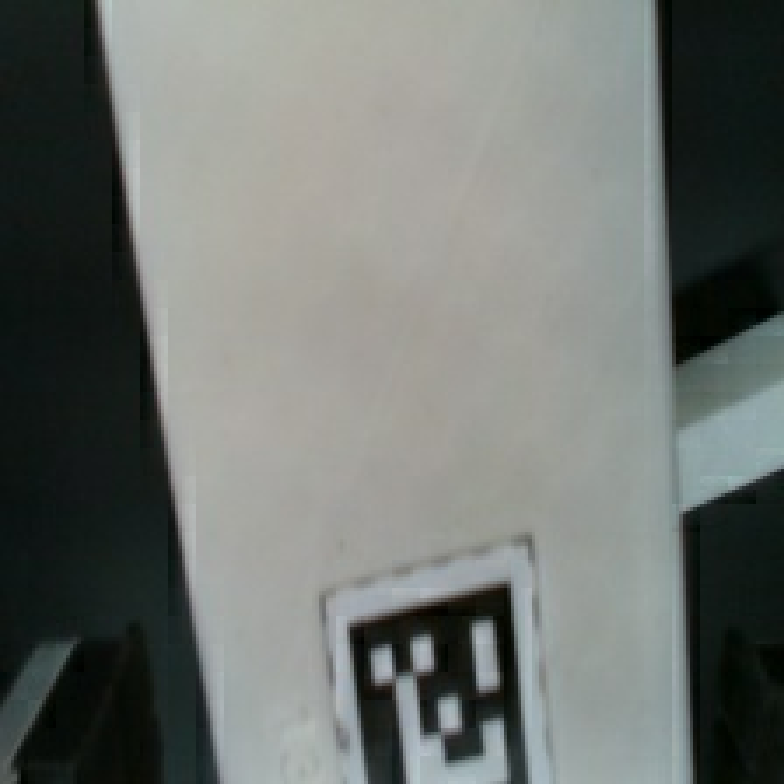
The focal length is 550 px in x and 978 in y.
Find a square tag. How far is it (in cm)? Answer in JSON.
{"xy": [435, 666], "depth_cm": 7.3}
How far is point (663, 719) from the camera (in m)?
0.071
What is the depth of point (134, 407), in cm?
26.4
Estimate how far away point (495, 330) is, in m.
0.063
